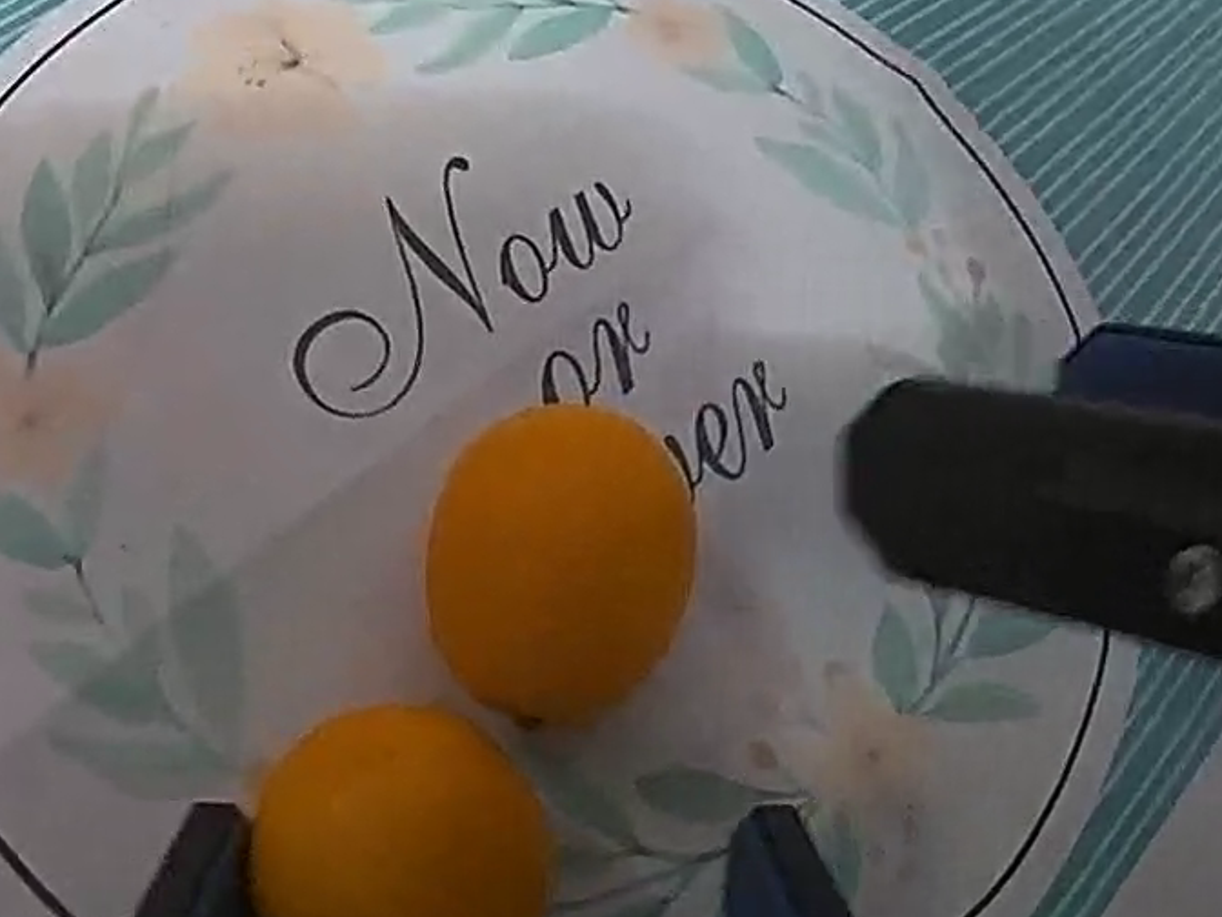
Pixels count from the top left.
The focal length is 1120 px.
> After exchanging the two side halves of this picture, would the left half contain the part of the patterned plate @ (357,175)?
no
> Would tapping the patterned plate @ (357,175) from the right move it closer to the middle of the image?
no
